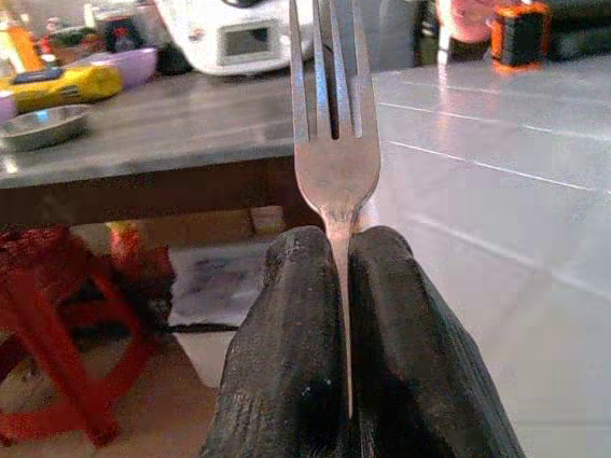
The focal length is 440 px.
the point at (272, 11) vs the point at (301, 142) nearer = the point at (301, 142)
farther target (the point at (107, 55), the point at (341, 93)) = the point at (107, 55)
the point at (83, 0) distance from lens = 1082 mm
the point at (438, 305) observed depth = 68 mm
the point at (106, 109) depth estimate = 805 mm
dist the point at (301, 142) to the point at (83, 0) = 1223 mm
